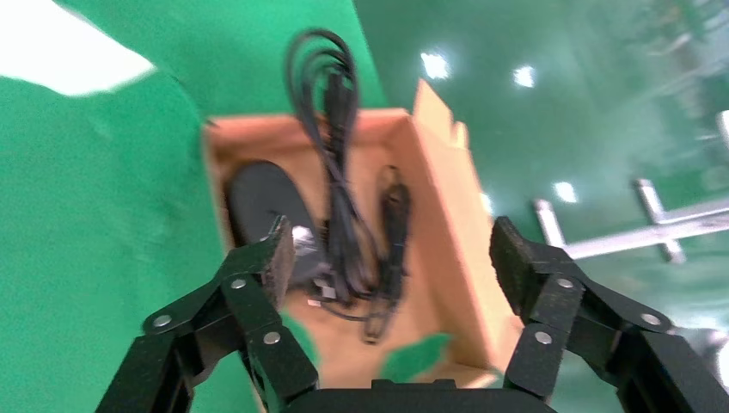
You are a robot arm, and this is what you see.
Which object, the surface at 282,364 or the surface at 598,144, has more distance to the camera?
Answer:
The surface at 598,144, it's more distant.
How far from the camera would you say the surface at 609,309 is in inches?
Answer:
The camera is 3.9 inches from the surface at 609,309.
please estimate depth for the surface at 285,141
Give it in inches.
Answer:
Roughly 13.0 inches from the viewpoint.
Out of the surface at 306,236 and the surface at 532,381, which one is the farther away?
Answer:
Farther: the surface at 306,236
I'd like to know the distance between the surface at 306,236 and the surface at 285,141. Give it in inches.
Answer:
Just about 3.4 inches.
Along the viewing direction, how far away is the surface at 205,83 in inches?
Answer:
12.8 inches or so.
